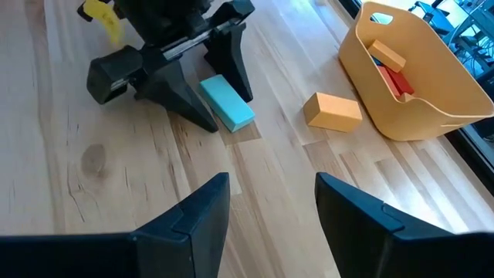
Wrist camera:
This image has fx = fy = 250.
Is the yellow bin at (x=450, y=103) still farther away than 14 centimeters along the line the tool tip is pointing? Yes
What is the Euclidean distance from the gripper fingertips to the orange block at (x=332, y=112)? 19.9 centimeters
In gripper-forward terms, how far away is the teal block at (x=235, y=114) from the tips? 15.0 centimeters
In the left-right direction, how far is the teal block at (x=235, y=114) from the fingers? Left: 2.7 centimeters
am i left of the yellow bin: Yes
